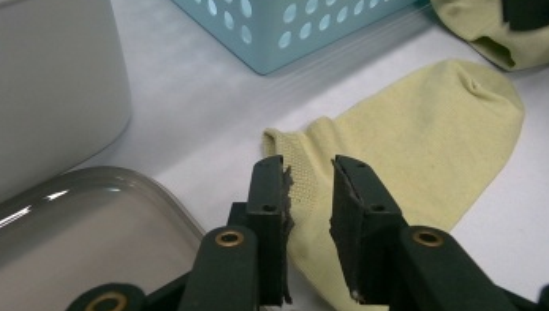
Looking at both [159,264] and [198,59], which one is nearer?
[159,264]

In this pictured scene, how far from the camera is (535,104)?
20.8cm

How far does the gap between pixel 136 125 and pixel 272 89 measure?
73mm

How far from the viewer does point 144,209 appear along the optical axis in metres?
0.137

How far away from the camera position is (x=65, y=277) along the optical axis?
0.119 m

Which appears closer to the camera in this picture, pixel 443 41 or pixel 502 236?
pixel 502 236

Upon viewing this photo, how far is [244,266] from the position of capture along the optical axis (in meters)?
0.062

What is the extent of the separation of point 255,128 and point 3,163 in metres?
0.101

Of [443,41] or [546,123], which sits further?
[443,41]

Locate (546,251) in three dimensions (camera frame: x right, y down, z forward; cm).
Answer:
(12.0, 4.3, 14.9)

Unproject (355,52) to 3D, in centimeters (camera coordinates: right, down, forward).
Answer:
(5.1, -6.4, 21.7)

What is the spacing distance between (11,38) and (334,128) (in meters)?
0.127

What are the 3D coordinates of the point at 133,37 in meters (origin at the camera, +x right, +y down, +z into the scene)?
(-0.083, -0.070, 0.203)

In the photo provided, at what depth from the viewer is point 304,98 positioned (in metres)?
0.188

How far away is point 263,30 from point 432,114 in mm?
96

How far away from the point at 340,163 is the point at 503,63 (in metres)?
0.192

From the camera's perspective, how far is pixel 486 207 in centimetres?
15.9

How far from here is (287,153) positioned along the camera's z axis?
0.156m

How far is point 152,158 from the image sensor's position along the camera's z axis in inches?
6.07

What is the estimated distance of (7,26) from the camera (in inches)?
3.54

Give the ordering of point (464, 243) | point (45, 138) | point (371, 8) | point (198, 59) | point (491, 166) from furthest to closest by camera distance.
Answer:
point (371, 8) > point (198, 59) > point (491, 166) > point (464, 243) > point (45, 138)

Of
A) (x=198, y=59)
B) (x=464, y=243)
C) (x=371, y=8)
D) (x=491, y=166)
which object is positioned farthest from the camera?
(x=371, y=8)

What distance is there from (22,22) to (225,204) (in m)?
0.090
